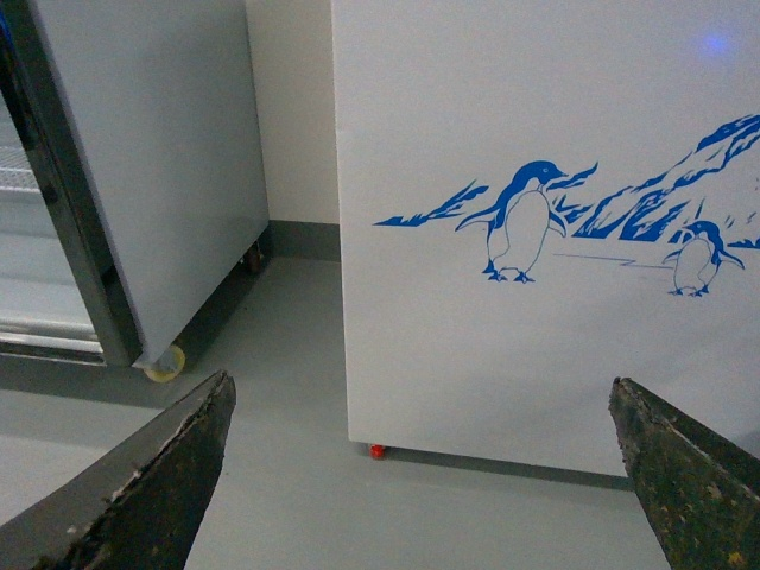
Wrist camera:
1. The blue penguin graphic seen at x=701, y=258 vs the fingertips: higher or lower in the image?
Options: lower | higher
higher
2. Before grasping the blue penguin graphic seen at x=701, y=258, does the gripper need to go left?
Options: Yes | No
No
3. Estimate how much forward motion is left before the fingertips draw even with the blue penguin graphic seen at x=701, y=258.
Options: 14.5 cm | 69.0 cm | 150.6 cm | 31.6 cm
31.6 cm
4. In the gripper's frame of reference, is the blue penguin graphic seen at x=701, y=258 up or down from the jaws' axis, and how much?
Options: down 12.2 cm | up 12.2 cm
down 12.2 cm
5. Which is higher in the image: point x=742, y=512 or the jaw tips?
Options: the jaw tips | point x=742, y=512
the jaw tips
